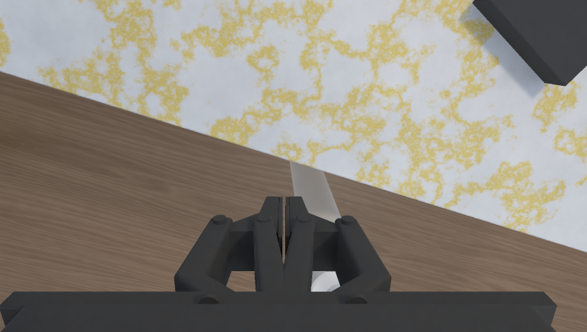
[request] Which one is more in the foreground, point (547, 285) or point (477, 123)?
[reply] point (477, 123)
[request] From the viewpoint of this shot, is point (446, 261) under 400 cm away?
[reply] yes
[request] between point (327, 49) and point (239, 203) which is further from camera
[reply] point (239, 203)
[request] Along the viewing direction, how far away is point (84, 90)? No need to be exact.
[reply] 45 cm
[request] How far does the camera sit from point (532, 21)? No need to be exact.
[reply] 42 cm
[request] What is the direct line distance between point (446, 261) and point (239, 203)? No need to be exact.
[reply] 94 cm
